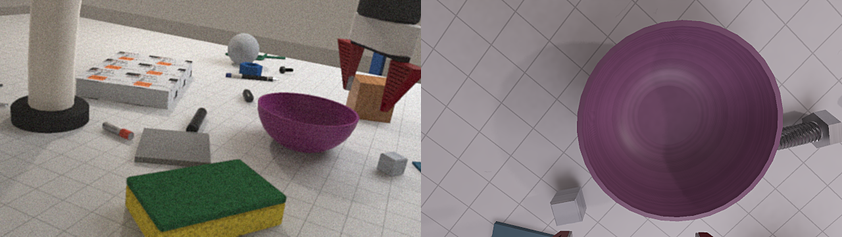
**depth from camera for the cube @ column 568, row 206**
6.8 inches.

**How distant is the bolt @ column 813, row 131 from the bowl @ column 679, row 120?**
3.7 inches.

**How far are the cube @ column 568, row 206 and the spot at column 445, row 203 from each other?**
4.5 inches.

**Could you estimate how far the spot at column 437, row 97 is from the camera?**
7.0 inches.

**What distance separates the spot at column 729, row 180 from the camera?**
6.1 inches.

